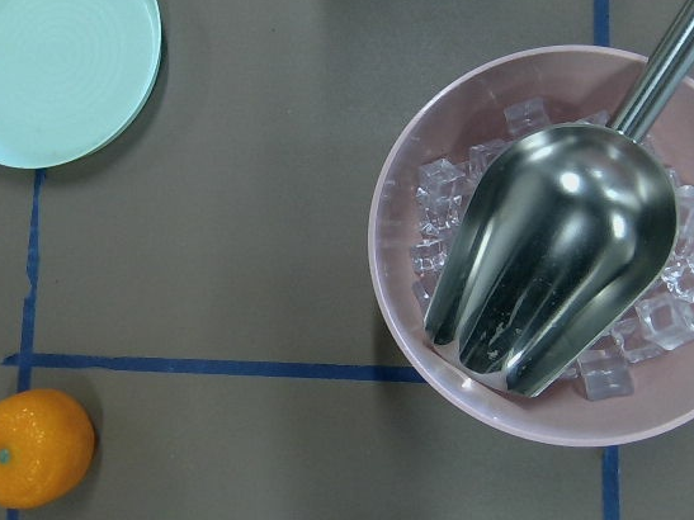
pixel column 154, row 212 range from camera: 42.3 cm.
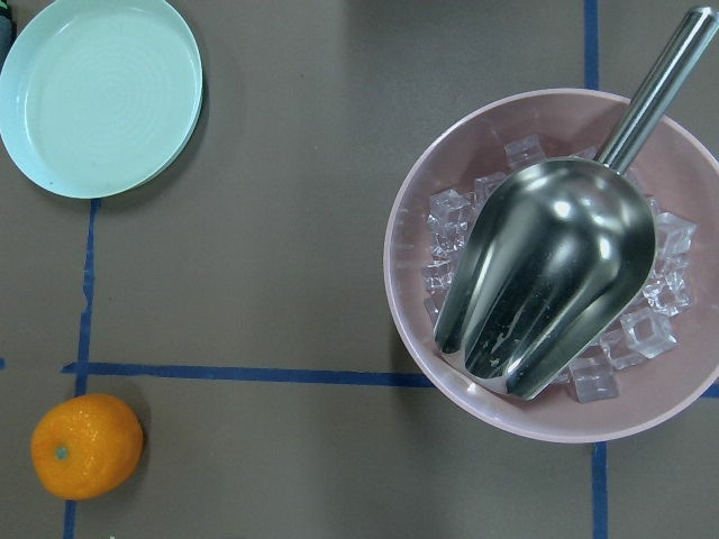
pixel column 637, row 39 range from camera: 39.5 cm.
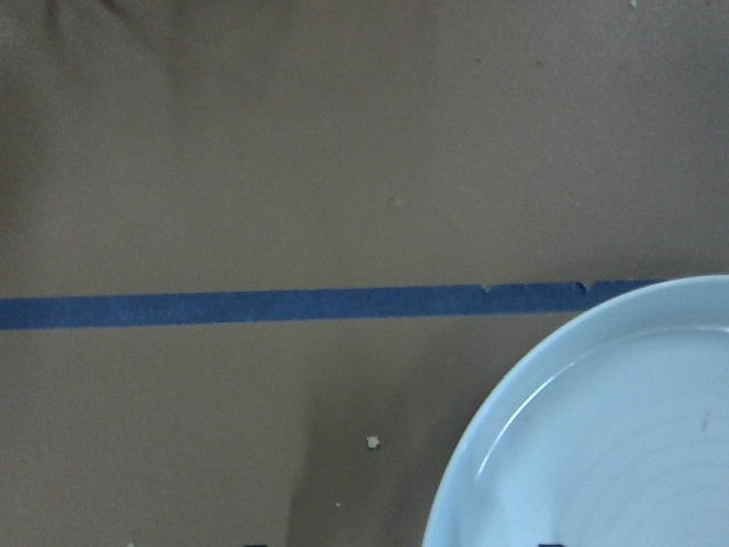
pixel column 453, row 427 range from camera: 16.2 cm.
